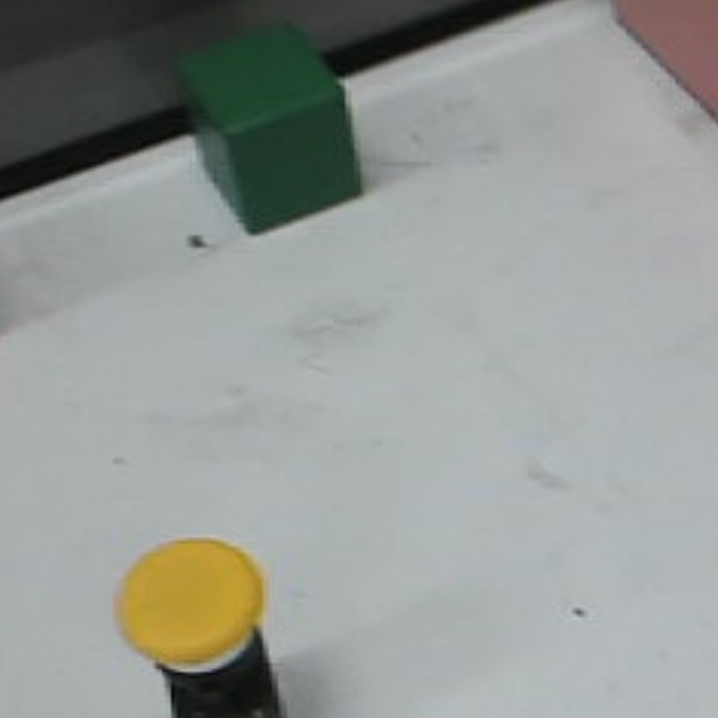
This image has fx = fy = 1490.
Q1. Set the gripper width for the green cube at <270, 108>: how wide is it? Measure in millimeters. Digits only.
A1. 55

